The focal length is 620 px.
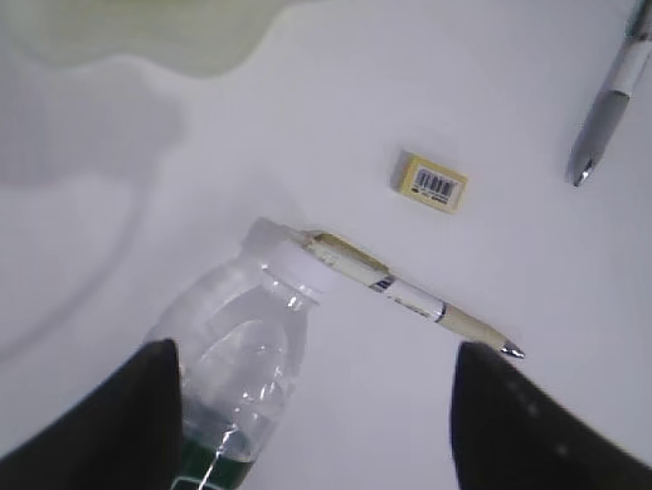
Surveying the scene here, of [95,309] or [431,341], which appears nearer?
[95,309]

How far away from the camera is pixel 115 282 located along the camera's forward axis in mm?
323

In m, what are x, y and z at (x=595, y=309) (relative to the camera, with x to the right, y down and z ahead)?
(0.153, 0.036, 0.362)

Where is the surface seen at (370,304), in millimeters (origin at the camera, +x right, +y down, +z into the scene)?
(25, 33, 344)

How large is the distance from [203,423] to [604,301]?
0.233m

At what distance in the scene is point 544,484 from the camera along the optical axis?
0.082 meters

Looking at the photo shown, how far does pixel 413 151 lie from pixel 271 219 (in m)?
0.086

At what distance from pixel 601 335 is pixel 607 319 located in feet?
0.033

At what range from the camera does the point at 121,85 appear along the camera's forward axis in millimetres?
312

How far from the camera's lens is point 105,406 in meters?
0.091

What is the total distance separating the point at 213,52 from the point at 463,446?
0.845 feet

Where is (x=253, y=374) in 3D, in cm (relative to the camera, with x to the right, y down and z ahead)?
(-3.9, 7.0, 33.8)

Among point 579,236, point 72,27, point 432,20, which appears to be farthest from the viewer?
point 579,236

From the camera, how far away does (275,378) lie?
33.9 centimetres

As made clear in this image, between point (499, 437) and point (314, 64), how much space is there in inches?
10.31

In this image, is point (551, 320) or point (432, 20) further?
point (551, 320)

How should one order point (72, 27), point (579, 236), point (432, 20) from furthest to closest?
1. point (579, 236)
2. point (432, 20)
3. point (72, 27)

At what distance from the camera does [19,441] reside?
324 millimetres

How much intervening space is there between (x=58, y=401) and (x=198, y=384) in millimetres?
81

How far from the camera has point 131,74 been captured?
1.026 ft

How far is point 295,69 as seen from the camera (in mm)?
324

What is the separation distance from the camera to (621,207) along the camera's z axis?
0.358 m

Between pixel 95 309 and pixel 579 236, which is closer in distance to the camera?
pixel 95 309
